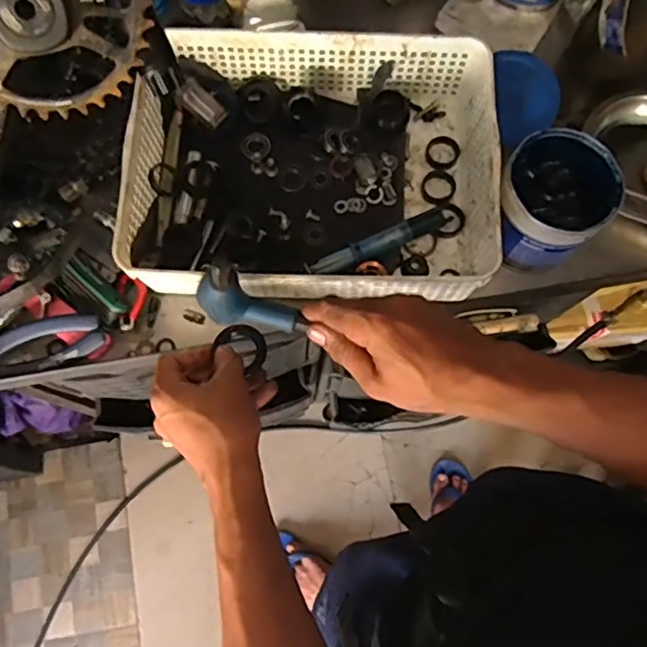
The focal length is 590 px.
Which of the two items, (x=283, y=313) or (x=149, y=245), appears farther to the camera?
(x=149, y=245)

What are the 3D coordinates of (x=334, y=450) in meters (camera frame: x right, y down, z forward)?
(0.025, 0.292, 1.349)

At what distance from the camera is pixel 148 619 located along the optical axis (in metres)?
1.277

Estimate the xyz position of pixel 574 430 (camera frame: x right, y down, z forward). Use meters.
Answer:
(0.167, 0.072, 0.395)

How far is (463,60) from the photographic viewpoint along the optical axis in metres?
0.577

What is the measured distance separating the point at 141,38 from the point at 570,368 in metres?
0.354

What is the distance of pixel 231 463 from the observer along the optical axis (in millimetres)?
427

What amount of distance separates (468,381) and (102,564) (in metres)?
1.167

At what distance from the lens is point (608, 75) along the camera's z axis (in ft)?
2.058

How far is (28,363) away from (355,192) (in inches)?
13.84

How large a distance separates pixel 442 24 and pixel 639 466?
1.669ft

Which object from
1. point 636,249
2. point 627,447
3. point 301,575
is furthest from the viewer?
point 301,575

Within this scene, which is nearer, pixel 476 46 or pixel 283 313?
pixel 283 313

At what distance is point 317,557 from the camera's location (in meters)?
1.291

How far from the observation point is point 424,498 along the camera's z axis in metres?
1.357

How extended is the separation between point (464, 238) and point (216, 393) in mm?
290

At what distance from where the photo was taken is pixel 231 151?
0.601 m

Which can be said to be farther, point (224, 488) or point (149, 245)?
point (149, 245)

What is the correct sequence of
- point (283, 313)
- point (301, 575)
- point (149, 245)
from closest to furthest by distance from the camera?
point (283, 313) → point (149, 245) → point (301, 575)

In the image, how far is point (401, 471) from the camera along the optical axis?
1355 mm

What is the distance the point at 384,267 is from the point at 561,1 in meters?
0.406

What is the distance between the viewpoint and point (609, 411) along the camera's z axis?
0.385 metres

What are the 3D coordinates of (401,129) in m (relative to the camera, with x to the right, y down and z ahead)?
(0.079, -0.199, 0.609)
